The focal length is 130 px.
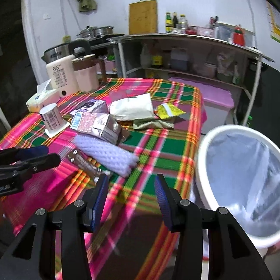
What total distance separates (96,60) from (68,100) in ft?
0.555

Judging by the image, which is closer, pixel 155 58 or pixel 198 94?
pixel 198 94

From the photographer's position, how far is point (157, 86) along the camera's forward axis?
0.409m

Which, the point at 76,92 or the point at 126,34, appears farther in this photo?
the point at 126,34

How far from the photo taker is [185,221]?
6.1cm

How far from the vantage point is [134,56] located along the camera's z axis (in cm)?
104.7

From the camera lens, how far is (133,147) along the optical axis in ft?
0.703

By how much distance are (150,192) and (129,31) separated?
4.796 ft

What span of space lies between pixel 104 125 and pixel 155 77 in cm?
121.5

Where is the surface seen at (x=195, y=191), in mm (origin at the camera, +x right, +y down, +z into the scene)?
(84, 75, 173)

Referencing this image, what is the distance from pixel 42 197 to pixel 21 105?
9.229 ft

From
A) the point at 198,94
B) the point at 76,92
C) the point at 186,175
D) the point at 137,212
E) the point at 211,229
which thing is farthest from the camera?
the point at 76,92

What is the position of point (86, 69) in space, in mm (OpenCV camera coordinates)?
(-172, -239, 373)

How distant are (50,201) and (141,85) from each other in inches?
16.16

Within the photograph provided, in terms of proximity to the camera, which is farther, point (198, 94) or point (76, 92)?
point (76, 92)

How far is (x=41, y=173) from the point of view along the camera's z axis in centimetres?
18.0

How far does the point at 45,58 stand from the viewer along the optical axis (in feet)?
1.102

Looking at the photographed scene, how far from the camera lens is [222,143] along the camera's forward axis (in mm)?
239

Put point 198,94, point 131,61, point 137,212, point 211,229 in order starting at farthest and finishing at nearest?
point 131,61, point 198,94, point 137,212, point 211,229

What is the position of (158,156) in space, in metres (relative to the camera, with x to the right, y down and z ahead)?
(0.029, 0.024, 0.198)

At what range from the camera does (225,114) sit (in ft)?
2.416

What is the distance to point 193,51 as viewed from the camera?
3.081ft

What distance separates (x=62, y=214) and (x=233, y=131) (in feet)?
1.000
